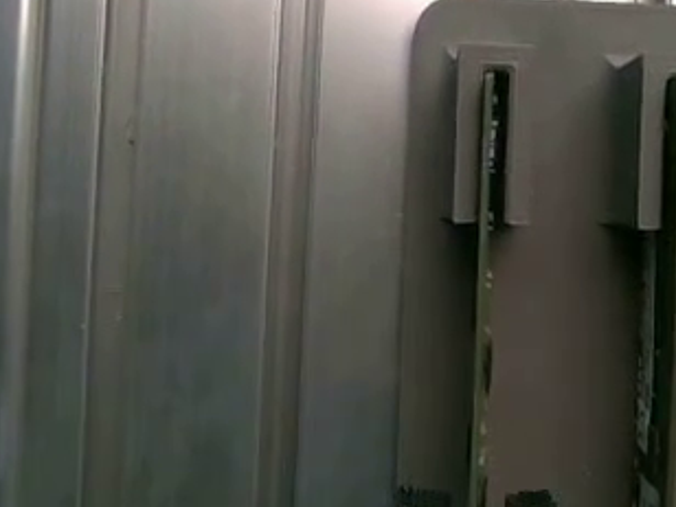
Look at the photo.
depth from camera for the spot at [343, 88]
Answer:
19.6 centimetres
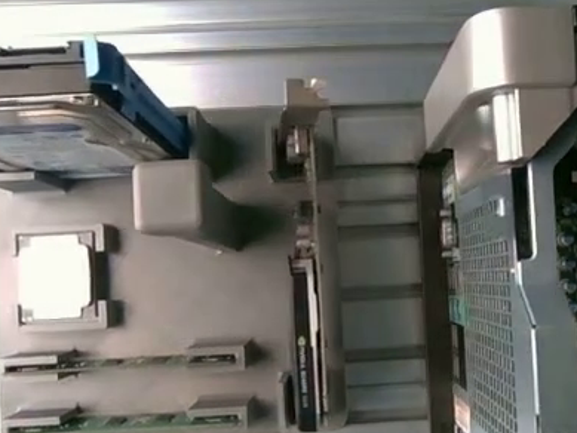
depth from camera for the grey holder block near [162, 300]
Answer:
37.6 centimetres
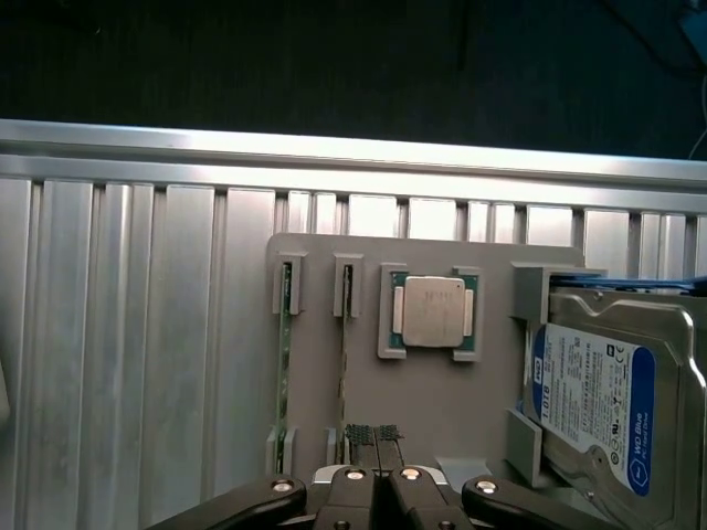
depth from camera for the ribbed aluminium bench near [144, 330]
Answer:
27.7 centimetres
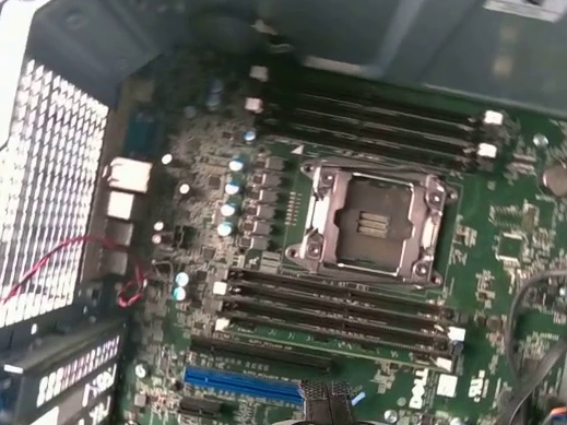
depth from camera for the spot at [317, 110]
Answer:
28.2 centimetres
